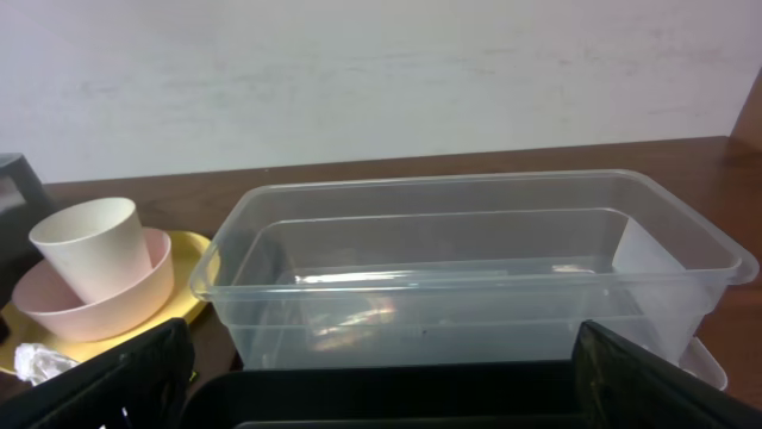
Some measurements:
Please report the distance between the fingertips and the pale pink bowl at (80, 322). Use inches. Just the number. 12.0
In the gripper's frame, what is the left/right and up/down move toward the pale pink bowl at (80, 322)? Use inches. left 9.0, then down 5.0
